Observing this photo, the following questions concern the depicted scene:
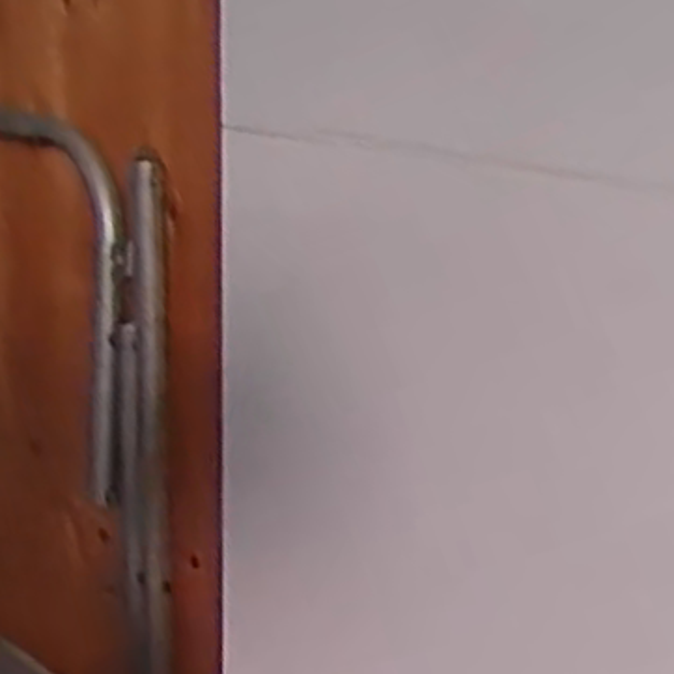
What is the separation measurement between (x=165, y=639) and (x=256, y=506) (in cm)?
57.3

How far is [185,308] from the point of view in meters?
1.01

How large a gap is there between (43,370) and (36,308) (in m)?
0.06

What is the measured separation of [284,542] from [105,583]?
2.344ft

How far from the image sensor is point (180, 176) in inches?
44.09

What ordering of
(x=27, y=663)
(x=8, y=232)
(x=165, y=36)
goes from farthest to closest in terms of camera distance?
(x=27, y=663) → (x=8, y=232) → (x=165, y=36)

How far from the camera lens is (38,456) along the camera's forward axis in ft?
4.01

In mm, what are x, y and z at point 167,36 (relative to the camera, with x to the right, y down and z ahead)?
(-140, -247, 1037)

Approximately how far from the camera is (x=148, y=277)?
40.18 inches

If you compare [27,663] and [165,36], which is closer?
[165,36]

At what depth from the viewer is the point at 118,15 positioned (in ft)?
3.46

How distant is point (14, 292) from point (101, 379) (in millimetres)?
191

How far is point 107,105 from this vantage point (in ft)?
3.66

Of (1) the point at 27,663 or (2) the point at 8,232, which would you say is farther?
(1) the point at 27,663

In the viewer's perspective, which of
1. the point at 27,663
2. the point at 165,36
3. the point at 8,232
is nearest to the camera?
the point at 165,36

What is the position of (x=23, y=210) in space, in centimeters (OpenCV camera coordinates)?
(-28.7, -11.6, 114.7)

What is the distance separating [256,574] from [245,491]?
3.9 cm

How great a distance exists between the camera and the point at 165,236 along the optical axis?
1.01 metres

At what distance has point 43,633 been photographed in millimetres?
1301

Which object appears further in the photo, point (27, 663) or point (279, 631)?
point (27, 663)

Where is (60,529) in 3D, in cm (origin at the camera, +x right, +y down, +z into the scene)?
(-27.6, 19.2, 123.7)

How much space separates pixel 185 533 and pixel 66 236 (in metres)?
0.29

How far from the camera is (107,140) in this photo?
1135mm
